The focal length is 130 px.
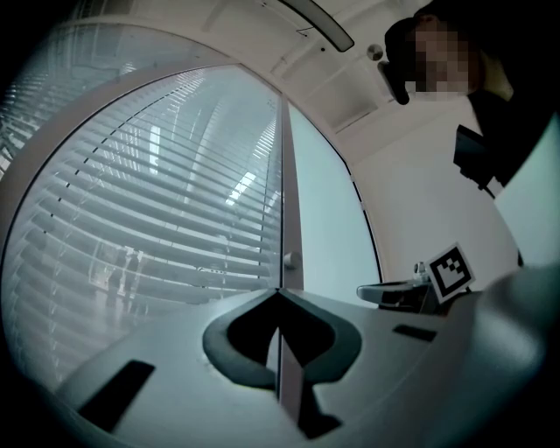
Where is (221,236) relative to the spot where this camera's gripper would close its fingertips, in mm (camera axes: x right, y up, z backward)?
(-89, 35, -68)

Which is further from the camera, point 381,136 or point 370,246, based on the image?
point 381,136

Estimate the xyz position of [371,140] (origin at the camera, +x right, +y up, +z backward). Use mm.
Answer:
(1241, 1122, -1392)

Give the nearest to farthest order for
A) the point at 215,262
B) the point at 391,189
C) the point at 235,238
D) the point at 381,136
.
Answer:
the point at 215,262 → the point at 235,238 → the point at 391,189 → the point at 381,136

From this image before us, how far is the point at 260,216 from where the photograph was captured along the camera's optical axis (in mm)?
231

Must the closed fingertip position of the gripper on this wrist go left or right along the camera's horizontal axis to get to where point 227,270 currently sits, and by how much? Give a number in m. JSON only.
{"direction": "left", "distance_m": 0.077}

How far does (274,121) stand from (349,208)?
0.610m

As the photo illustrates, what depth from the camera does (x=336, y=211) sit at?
574 millimetres

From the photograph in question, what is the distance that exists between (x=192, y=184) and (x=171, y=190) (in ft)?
0.101

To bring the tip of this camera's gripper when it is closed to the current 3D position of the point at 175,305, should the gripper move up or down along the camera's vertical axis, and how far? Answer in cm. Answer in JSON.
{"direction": "down", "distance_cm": 4.8}

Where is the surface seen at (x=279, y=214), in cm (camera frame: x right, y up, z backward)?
(0.1, 1.6, -24.5)

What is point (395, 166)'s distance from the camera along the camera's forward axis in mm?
1037

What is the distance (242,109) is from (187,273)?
0.456m

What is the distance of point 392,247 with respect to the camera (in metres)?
0.895

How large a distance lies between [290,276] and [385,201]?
133.7 centimetres

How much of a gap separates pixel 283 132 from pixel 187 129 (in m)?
0.320

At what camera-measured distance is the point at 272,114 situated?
44.5cm

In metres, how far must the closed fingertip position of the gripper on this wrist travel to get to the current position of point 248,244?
0.106

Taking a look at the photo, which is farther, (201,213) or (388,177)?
(388,177)

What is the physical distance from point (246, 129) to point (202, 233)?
298 millimetres

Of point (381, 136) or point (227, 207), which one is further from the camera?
point (381, 136)

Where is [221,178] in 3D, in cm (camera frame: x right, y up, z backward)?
(-10.0, 8.0, -21.3)

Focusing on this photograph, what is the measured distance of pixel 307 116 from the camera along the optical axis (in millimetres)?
899

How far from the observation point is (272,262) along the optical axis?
0.206 meters

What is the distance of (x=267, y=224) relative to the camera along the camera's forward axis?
0.765 ft

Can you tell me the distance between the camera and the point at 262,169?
286 mm

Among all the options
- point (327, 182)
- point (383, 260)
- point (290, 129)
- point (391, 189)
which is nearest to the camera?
point (290, 129)
